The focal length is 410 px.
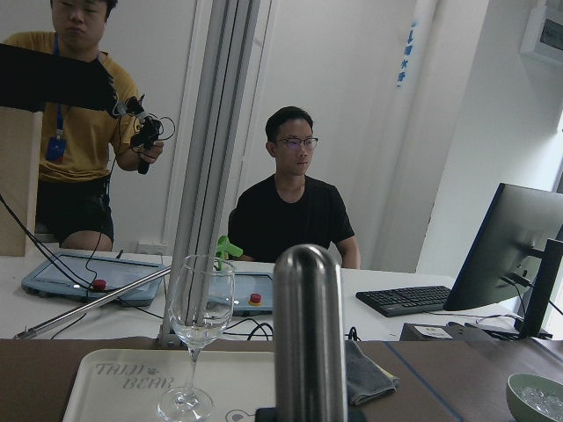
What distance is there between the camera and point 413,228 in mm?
2422

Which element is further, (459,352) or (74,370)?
(459,352)

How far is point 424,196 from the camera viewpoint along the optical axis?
2.366m

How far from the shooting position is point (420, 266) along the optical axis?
2.390 m

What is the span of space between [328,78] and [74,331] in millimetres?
2238

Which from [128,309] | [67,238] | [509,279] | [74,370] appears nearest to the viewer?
[74,370]

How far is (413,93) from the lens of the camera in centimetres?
247.7

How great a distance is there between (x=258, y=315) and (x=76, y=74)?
0.782 m

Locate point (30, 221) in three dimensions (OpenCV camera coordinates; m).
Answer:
(-0.709, 0.024, 1.151)

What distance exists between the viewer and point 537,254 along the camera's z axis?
1.044 meters

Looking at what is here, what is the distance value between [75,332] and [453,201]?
2.092m

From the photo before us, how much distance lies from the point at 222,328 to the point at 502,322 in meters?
1.157

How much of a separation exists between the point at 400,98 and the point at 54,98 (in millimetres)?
1970

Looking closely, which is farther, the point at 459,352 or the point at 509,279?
the point at 509,279

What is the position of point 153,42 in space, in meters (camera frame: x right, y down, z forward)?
(-0.720, -0.959, 2.293)

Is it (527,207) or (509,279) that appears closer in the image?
(527,207)

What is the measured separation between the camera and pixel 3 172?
107.5 centimetres

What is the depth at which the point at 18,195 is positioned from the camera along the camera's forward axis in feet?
3.611

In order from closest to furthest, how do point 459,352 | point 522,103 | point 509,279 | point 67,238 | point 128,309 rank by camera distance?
point 459,352 < point 128,309 < point 509,279 < point 67,238 < point 522,103

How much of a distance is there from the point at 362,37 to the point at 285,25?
0.520m

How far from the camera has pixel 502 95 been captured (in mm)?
2265

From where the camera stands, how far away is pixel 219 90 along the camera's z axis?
1.877 ft

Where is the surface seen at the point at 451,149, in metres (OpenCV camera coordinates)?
(0.933, -0.349, 2.250)
